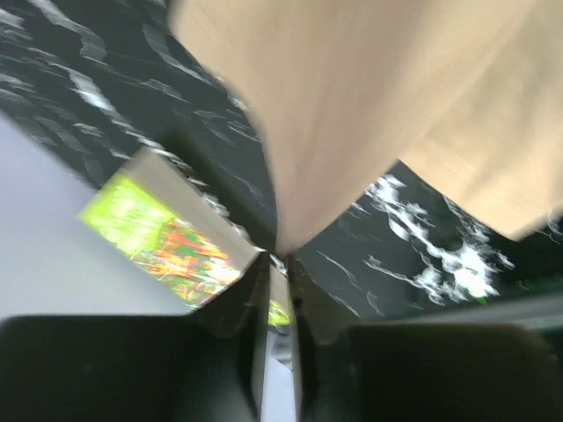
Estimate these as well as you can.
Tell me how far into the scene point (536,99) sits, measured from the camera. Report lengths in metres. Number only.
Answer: 0.150
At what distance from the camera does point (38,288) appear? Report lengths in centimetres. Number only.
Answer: 31.8
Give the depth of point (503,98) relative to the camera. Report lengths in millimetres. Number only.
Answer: 155
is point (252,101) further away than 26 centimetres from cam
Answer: Nope
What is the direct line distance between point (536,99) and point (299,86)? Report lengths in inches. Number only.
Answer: 4.3
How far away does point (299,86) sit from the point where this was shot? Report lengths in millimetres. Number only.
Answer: 181
